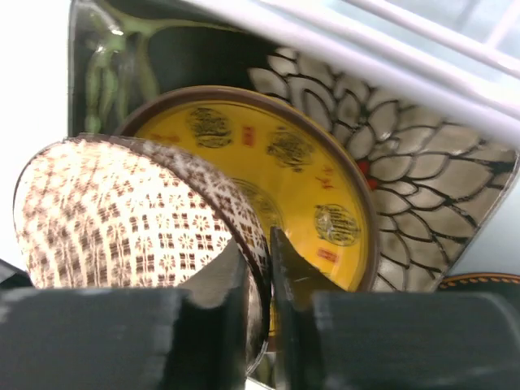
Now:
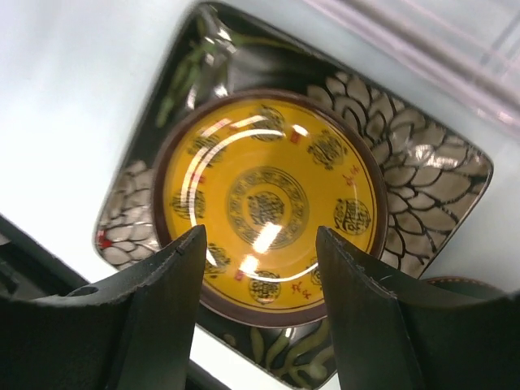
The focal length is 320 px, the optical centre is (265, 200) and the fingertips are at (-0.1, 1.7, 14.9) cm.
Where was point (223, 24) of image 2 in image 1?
[119, 12]
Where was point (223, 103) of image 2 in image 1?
[149, 112]
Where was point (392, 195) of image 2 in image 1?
[386, 192]
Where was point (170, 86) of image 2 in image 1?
[86, 104]
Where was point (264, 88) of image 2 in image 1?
[192, 87]
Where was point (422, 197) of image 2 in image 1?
[425, 193]
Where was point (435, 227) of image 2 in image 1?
[446, 232]
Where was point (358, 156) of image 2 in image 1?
[327, 154]
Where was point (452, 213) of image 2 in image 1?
[468, 214]
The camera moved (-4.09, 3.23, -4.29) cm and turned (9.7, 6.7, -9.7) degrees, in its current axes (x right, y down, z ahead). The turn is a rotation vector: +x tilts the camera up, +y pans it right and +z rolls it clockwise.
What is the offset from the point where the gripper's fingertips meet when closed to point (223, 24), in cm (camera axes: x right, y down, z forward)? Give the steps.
Match in image 1: (119, 12)
Lens distortion: small
With the camera's turn undone = (119, 12) rotated by (-9.7, -6.7, 9.7) degrees = (116, 47)
Parallax in x = 116 - 223 = -107 px
Pixels from centre = 116 - 265 = -149 px
Depth = (focal length * move right - pixels from centre * move ahead) / parallax = (320 * (-4.09) - (-149) * (-4.29)) / (-107) = (-1308.8 - 639.21) / (-107) = -1948.01 / (-107) = 18.2 cm
Right of the camera = (x - centre x) * depth / focal length = (223 - 265) * 18.2 / 320 = -2.4 cm
Down from the camera = (y - centre y) * depth / focal length = (24 - 200) * 18.2 / 320 = -10.0 cm
Offset = (right, down, depth) - fingertips = (-2.4, -10.0, 18.2) - (-0.1, 1.7, 14.9) = (-2.3, -11.7, 3.3) cm
Would the fingertips close on that exact spot? no
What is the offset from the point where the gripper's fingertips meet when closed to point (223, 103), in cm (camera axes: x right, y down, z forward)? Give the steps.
Match in image 1: (149, 112)
Lens distortion: small
With the camera's turn undone = (149, 112) rotated by (-9.7, -6.7, 9.7) degrees = (122, 144)
Parallax in x = 122 - 223 = -101 px
Pixels from centre = 122 - 265 = -143 px
Depth = (focal length * move right - pixels from centre * move ahead) / parallax = (320 * (-4.09) - (-143) * (-4.29)) / (-101) = (-1308.8 - 613.47) / (-101) = -1922.27 / (-101) = 19.0 cm
Right of the camera = (x - centre x) * depth / focal length = (223 - 265) * 19.0 / 320 = -2.5 cm
Down from the camera = (y - centre y) * depth / focal length = (103 - 200) * 19.0 / 320 = -5.8 cm
Offset = (right, down, depth) - fingertips = (-2.5, -5.8, 19.0) - (-0.1, 1.7, 14.9) = (-2.4, -7.5, 4.1) cm
Would the fingertips close on that exact spot? no
